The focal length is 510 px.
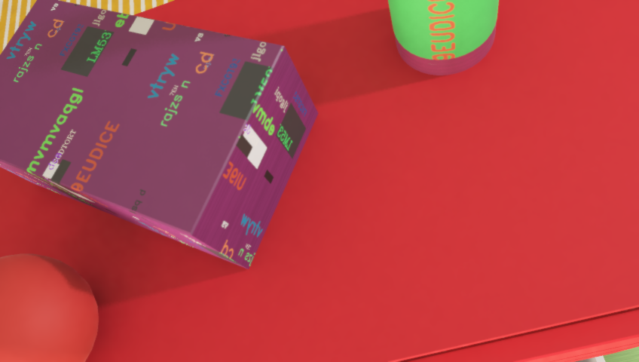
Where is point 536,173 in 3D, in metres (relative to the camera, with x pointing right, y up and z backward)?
(0.108, 0.004, -0.251)

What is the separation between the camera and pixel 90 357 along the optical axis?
274 millimetres

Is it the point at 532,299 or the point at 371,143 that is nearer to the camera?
the point at 532,299

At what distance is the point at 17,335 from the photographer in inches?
8.76

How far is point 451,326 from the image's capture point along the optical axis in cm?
23.4

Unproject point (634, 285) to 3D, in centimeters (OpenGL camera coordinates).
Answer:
(13.8, -4.6, -22.2)

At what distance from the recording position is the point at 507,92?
272 mm

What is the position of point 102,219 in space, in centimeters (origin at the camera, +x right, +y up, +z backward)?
(-13.2, -2.4, -30.6)

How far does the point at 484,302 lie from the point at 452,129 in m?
0.09

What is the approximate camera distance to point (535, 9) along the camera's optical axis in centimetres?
28.7

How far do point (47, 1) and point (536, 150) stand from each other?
0.934 ft

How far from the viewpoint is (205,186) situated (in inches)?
8.62

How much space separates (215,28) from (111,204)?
162 millimetres

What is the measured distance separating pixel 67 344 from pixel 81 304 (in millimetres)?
20

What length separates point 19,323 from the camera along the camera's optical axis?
0.734 feet

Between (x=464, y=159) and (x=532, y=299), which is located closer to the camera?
(x=532, y=299)

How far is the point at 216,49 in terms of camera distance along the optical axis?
247mm

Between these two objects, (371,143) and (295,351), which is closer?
(295,351)

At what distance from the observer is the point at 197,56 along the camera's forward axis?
249 millimetres

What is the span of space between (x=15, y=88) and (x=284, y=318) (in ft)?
0.62

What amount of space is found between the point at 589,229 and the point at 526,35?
115 millimetres
